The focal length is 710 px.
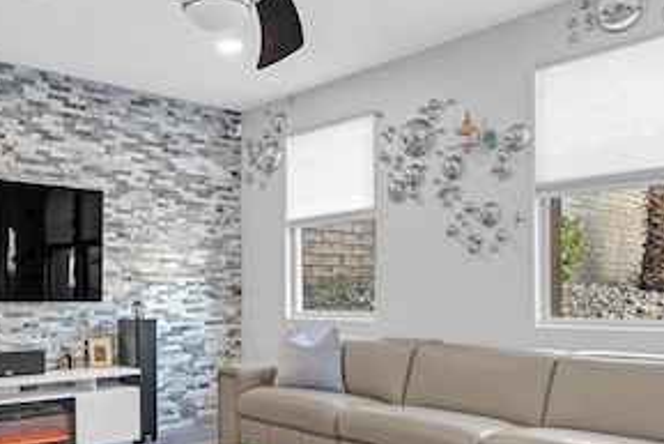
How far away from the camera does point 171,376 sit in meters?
5.57

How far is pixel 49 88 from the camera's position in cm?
496

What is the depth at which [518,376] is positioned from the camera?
397 cm

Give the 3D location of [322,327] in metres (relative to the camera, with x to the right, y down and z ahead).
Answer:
(-0.09, 0.84, 5.57)

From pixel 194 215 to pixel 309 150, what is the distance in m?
1.08

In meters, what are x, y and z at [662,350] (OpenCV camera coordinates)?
(1.65, 0.68, 3.95)

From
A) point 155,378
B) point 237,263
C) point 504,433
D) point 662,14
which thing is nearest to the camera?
point 504,433

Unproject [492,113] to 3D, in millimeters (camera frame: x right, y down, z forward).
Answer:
(935, -634, 4667)

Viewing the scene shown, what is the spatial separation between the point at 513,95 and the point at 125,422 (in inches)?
131

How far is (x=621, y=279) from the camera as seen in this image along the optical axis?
4240 millimetres

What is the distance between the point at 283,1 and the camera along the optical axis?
305cm

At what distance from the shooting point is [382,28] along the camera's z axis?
15.1 feet

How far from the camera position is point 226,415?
15.2ft

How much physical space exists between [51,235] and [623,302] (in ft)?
11.8

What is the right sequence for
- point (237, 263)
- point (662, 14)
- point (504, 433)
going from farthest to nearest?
point (237, 263)
point (662, 14)
point (504, 433)

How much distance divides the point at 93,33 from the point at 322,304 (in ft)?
8.79

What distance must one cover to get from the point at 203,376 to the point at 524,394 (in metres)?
2.86

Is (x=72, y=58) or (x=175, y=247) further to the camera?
(x=175, y=247)

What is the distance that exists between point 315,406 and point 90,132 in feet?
8.76

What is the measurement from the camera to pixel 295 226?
585 cm

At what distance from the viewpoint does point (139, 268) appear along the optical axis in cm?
541
